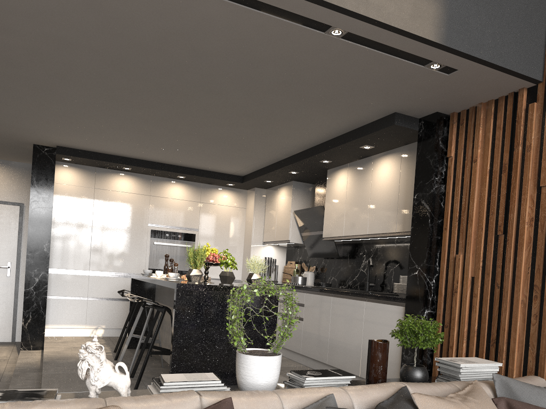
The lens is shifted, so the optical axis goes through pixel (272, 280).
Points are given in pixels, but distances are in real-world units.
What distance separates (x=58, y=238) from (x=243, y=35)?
4.41m

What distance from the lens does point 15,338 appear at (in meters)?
6.90

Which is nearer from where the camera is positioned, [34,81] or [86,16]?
[86,16]

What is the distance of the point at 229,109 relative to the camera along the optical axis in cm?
397

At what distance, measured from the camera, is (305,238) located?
625 centimetres

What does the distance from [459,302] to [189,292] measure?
6.84 feet

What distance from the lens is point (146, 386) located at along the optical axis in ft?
13.1

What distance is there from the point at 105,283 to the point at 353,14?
504 cm

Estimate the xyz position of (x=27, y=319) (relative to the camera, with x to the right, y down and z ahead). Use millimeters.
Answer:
(-3007, 484, 5729)

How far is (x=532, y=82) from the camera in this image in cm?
306

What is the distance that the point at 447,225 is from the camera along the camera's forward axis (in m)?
3.68

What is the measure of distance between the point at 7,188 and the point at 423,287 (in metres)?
6.08

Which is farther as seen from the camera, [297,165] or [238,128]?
[297,165]

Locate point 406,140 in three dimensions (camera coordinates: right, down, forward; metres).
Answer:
(1.19, -1.25, 4.15)

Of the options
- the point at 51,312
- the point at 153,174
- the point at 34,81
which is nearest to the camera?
the point at 34,81

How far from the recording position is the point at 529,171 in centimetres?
307

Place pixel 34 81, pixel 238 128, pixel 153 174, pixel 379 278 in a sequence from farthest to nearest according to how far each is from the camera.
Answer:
pixel 153 174, pixel 379 278, pixel 238 128, pixel 34 81

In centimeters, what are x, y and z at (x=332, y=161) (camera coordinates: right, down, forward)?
(65, -130, 508)

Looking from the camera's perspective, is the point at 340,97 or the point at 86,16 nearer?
the point at 86,16

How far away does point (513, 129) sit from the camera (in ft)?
10.6

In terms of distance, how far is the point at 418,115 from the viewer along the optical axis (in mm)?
3793

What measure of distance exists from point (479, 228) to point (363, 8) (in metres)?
1.77

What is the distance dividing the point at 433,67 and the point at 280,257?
4.47m
